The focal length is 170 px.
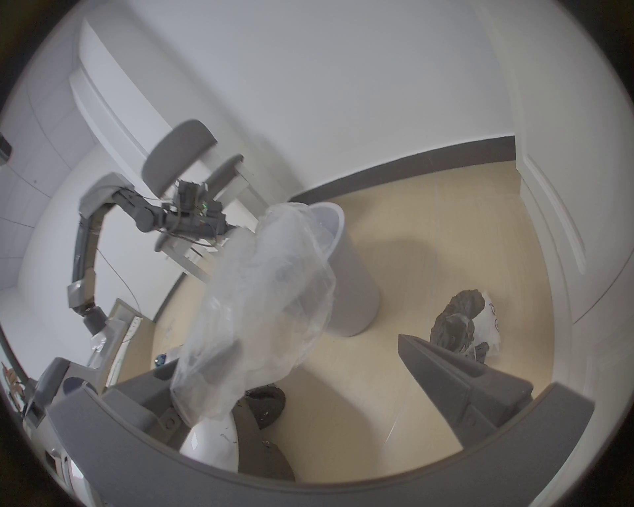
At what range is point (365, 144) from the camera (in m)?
0.604

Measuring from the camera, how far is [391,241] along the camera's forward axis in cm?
48.3

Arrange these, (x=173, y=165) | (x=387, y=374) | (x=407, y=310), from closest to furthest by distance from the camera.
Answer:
(x=387, y=374)
(x=407, y=310)
(x=173, y=165)

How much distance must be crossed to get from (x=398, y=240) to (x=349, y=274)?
0.902ft

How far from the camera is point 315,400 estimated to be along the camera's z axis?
307 millimetres

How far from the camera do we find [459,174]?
18.17 inches

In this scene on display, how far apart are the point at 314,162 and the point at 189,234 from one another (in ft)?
2.199

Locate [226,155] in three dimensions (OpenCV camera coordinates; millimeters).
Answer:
(-442, -481, 699)

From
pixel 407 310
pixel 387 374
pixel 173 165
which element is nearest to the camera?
pixel 387 374

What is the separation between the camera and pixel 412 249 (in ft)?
1.384

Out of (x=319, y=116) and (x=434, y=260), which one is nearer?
(x=434, y=260)

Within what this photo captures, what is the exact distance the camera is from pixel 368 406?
25.0 cm

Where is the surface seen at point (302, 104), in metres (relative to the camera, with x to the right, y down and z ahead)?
(-0.060, -0.611, 0.553)

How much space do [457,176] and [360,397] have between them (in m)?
0.720

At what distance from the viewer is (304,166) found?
0.830 metres

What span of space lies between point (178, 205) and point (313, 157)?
652 millimetres

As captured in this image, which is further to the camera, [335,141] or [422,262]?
[335,141]

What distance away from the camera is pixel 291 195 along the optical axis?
105.8 cm

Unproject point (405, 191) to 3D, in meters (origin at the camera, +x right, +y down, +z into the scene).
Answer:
(0.334, -0.238, 0.584)

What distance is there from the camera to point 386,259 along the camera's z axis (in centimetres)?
45.7

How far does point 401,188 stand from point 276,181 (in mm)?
717

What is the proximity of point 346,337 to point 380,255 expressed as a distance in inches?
9.62

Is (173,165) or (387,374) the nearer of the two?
(387,374)
